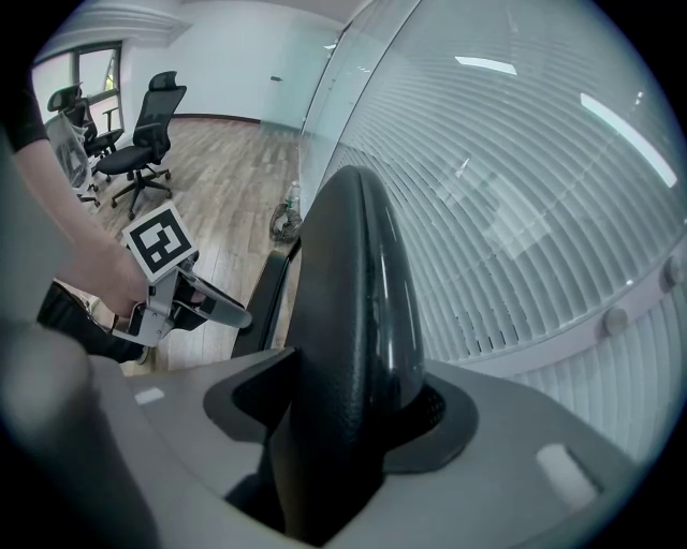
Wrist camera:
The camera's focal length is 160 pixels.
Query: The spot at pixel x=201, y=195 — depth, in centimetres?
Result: 124.7 cm
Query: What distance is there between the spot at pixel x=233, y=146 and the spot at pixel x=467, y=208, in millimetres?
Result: 3471 mm
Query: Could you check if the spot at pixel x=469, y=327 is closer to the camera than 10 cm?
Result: No
